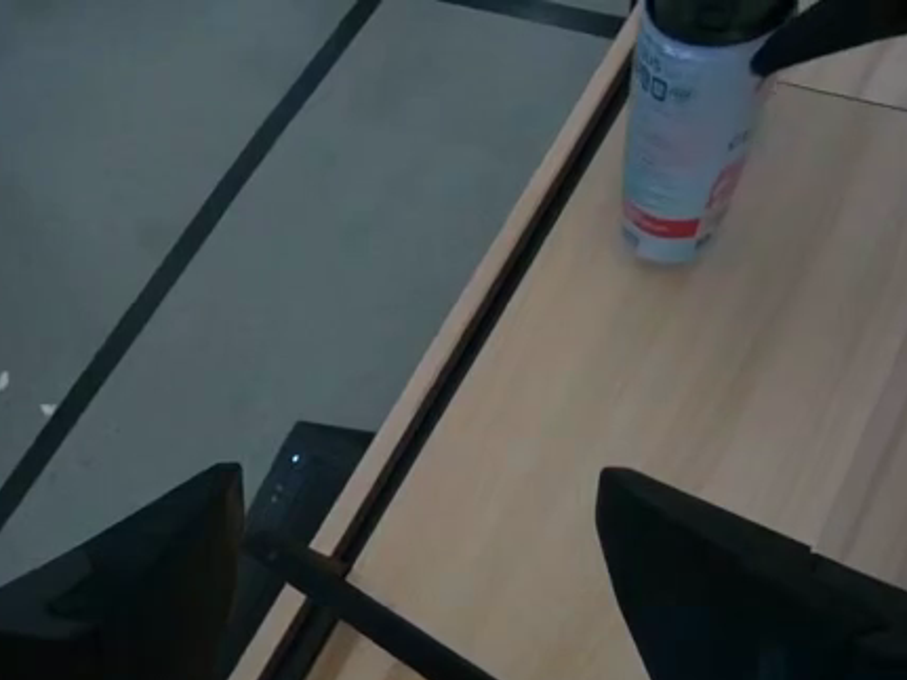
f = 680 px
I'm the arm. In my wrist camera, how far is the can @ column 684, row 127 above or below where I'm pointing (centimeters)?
6.0 centimetres up
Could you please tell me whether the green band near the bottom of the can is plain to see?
The band is red, not green.
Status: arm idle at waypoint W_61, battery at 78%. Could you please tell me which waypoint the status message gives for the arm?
The arm is at waypoint W_61.
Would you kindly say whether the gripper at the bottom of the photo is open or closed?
It is open.
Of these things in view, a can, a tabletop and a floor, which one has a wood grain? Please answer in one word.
Tabletop
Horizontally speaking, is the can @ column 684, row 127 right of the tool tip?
yes
